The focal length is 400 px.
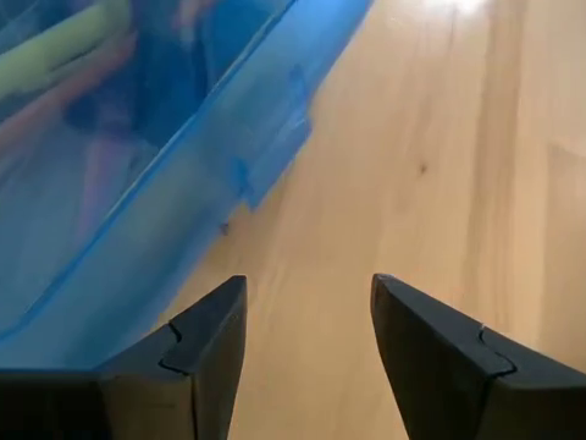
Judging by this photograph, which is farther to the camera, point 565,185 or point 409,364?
point 565,185

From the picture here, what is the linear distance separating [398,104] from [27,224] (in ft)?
0.621

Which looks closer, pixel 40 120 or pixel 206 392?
pixel 206 392

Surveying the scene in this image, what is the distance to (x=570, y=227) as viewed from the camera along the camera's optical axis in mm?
236

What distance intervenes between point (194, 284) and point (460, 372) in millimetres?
117

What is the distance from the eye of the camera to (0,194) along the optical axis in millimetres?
147

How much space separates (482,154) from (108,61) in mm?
202

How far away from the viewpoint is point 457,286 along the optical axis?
199 millimetres

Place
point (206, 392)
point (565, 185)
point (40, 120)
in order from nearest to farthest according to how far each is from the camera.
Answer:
1. point (206, 392)
2. point (40, 120)
3. point (565, 185)

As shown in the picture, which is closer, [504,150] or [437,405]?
[437,405]

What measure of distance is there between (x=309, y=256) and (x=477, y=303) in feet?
0.293

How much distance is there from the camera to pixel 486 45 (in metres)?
0.259

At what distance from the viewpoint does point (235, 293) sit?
91 mm

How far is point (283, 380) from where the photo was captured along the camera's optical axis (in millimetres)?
161

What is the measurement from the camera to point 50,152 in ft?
0.521

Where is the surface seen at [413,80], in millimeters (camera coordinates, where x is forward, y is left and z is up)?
(229, -67, 79)

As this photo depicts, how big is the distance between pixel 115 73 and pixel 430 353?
0.176 metres

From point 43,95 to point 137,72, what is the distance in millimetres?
43

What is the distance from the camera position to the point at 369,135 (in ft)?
0.682

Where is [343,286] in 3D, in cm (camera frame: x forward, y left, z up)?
(18.0, -2.2, -3.0)

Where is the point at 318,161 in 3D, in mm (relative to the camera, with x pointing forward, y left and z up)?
(193, -12, 28)

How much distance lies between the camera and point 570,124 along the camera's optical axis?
263 millimetres

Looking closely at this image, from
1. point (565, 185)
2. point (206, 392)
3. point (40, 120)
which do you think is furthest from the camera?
point (565, 185)
